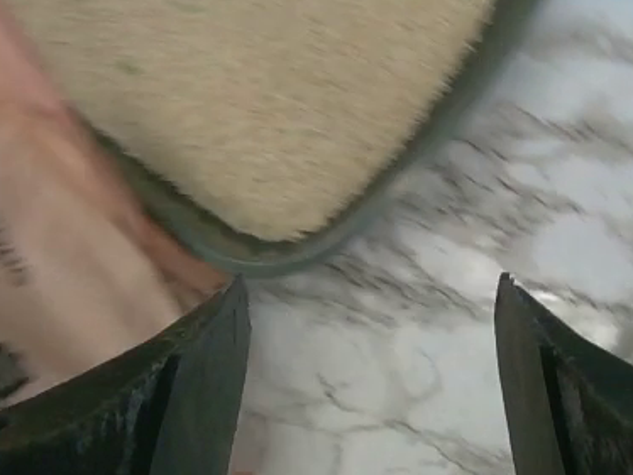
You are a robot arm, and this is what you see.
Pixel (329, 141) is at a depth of 373 millimeters.
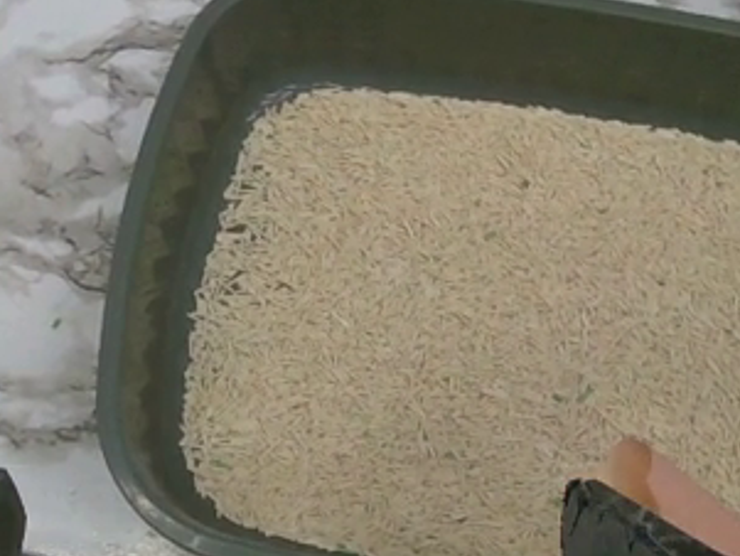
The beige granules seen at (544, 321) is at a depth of 426 millimeters.
